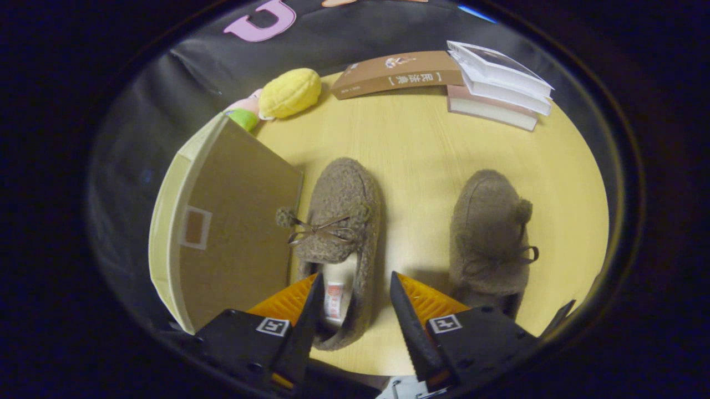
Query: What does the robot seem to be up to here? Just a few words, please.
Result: Picking up or arranging shoes
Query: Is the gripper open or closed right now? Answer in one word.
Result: Open
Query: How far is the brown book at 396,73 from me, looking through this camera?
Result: approximately 237 millimeters
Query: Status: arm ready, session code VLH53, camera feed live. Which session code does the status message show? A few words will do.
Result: Session code VLH53
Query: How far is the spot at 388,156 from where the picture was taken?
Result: approximately 244 millimeters
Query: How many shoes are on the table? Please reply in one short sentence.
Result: There are two shoes on the table.
